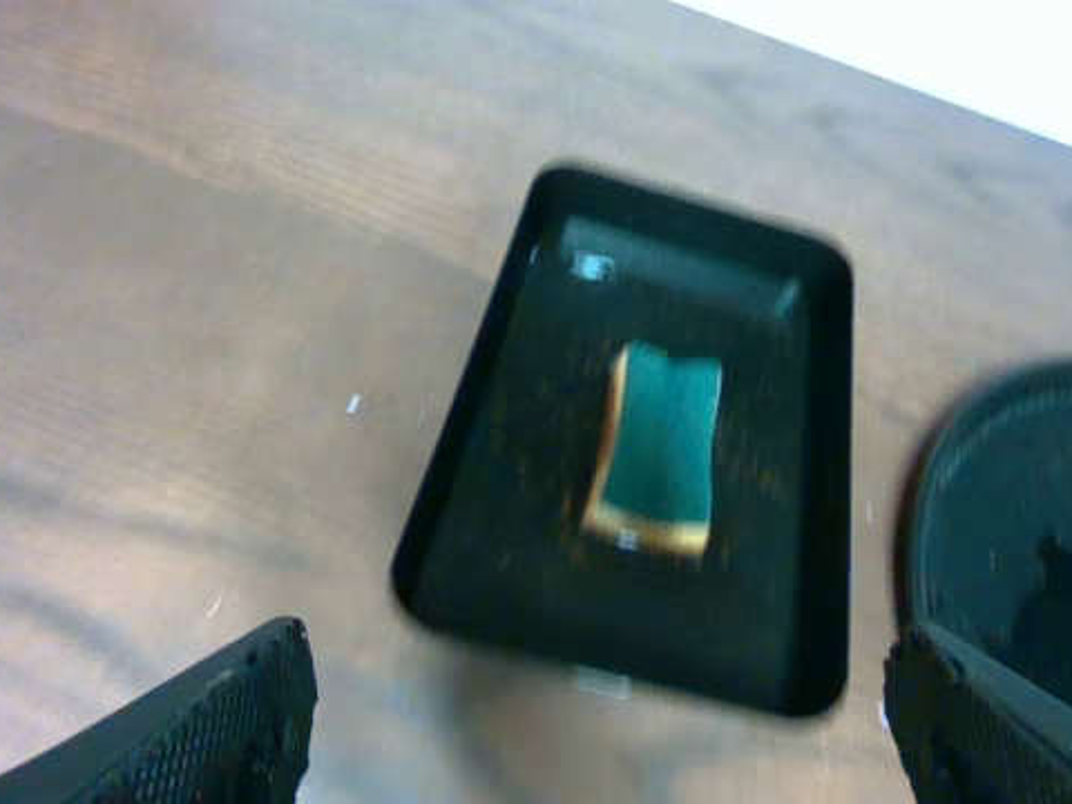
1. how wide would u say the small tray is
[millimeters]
192
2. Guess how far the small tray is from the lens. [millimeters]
424
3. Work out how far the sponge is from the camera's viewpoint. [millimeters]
322
